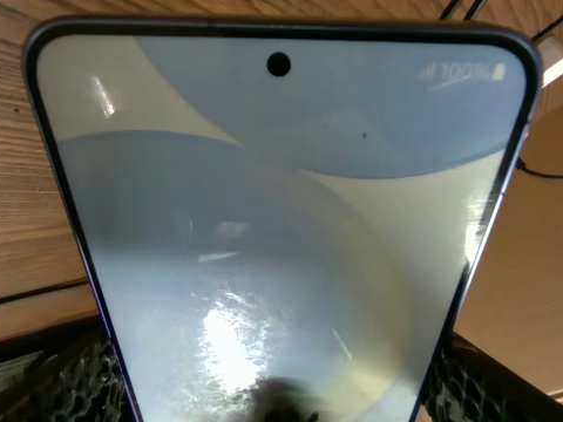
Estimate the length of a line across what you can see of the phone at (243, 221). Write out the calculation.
True size ≈ 7.6 cm
Endpoints: (70, 219), (489, 225)
Size in the image = √((489 − 70)² + (225 − 219)²) = 419 px
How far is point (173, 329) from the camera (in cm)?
8.4
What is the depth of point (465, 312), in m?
0.750
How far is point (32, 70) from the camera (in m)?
0.058
